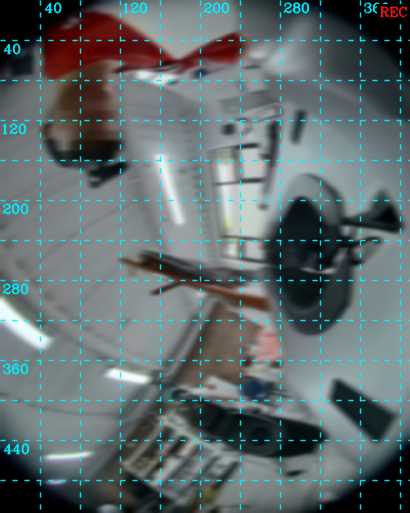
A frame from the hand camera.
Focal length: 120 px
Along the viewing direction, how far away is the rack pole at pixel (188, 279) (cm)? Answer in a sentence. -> I'd say 38 centimeters.
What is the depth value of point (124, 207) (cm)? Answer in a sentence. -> The camera is 154 centimeters from point (124, 207).
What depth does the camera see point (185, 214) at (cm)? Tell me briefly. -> About 289 centimeters from the camera.
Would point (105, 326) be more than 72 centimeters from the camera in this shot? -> Yes
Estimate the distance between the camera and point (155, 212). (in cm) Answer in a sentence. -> That's 193 centimeters.
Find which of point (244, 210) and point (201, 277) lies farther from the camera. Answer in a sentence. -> That would be point (244, 210).
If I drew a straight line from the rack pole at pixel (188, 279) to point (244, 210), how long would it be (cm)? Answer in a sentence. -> I get 362 centimeters.
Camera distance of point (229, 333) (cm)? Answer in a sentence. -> It's 335 centimeters away.
